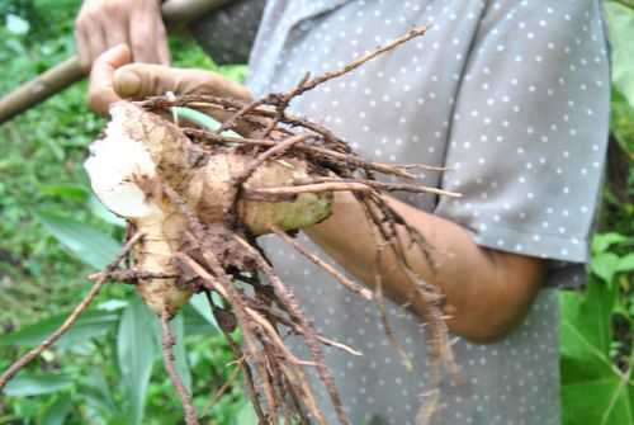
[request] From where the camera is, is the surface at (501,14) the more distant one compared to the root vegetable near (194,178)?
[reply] yes
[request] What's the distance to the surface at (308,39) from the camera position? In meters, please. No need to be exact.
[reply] 1.01
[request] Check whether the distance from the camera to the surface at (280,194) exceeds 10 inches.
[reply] yes
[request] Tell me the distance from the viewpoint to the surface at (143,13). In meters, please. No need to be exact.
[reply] 1.04
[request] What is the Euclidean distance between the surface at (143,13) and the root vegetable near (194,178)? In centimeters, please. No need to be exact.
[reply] 32
